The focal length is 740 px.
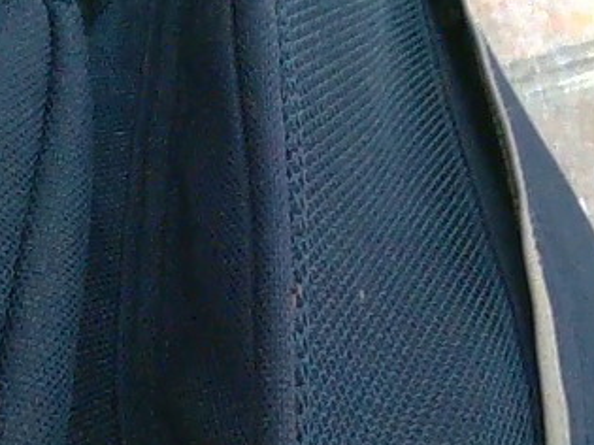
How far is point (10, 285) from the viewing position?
4.15 inches

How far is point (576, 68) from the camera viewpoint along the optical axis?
61.1 cm

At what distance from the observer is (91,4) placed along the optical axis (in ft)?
0.486

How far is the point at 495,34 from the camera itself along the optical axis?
490 millimetres

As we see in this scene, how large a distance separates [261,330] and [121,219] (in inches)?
1.78

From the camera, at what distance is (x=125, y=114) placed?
136mm

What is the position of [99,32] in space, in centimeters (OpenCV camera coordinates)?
(-3.8, -3.6, 14.6)

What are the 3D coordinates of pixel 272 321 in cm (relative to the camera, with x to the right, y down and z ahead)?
(-0.3, 1.3, 9.3)

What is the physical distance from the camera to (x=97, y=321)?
11.8 centimetres

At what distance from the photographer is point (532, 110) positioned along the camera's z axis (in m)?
0.525

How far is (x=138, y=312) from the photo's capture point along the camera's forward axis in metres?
0.120

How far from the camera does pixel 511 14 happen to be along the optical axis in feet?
1.688

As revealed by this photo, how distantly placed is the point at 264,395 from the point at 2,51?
0.072m

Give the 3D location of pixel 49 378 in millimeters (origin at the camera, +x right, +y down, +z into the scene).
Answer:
(-35, 22, 103)
